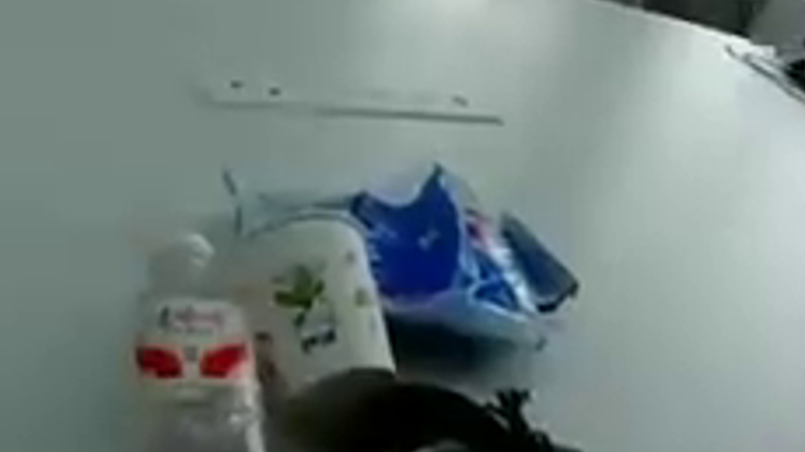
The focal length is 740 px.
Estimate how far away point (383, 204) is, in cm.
47.6
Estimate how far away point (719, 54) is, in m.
1.387
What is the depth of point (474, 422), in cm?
34.4
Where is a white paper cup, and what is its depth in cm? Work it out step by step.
Pixel: (306, 285)
Opposite edges: (284, 226), (348, 404)
Size in pixels = √((348 - 284)² + (404 - 226)²) = 189 px
Physical size ≈ 8.6 cm
Depth = focal length · physical size / size in pixels = 740 · 8.6 / 189 = 33.7 cm
